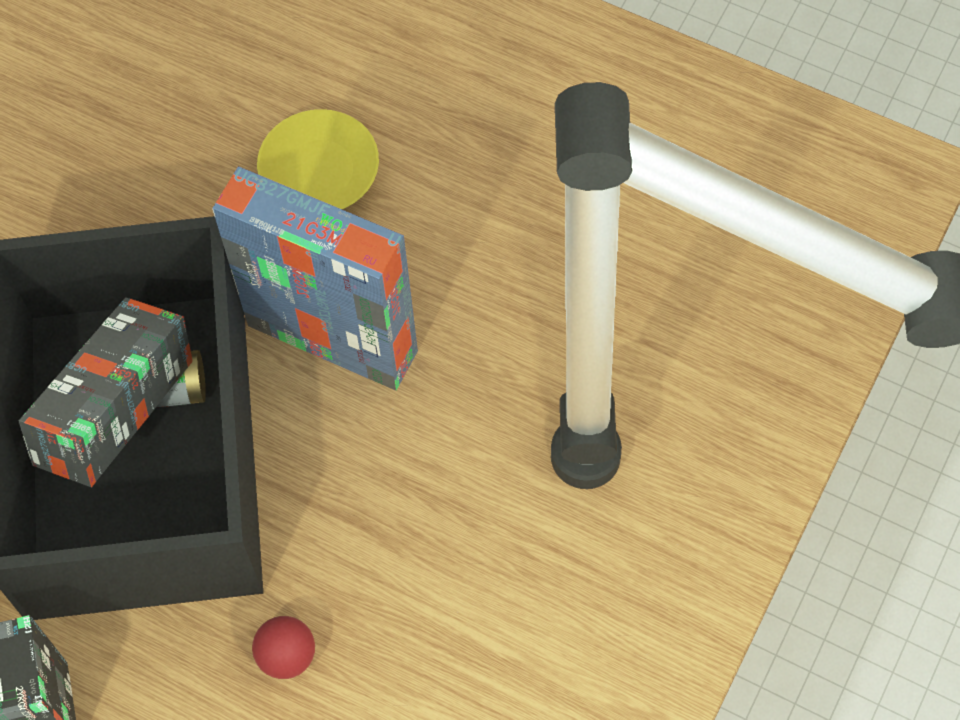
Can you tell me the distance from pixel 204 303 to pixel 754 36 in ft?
4.075

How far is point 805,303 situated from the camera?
221.1cm

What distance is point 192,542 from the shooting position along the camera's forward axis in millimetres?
1924

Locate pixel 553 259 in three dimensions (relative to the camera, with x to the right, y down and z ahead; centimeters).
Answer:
(8.7, -11.8, 224.3)

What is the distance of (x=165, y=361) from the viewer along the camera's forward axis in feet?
6.792

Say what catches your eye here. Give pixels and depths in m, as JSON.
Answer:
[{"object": "box", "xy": [106, 392], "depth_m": 2.000}]

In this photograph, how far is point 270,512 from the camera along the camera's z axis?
83.36 inches

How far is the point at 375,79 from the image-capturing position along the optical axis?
7.723 feet

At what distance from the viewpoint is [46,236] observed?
2.077 meters

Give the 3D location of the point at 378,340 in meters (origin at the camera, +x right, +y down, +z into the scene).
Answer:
(-0.110, -0.021, 2.067)

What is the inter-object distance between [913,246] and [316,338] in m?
0.709

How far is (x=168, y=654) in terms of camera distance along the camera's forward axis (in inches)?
80.76

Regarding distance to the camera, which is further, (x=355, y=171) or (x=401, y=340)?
(x=355, y=171)

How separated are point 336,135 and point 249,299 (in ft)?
0.925

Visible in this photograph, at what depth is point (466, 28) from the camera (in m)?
2.383

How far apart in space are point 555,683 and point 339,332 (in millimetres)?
449

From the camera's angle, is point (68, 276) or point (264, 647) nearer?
point (264, 647)
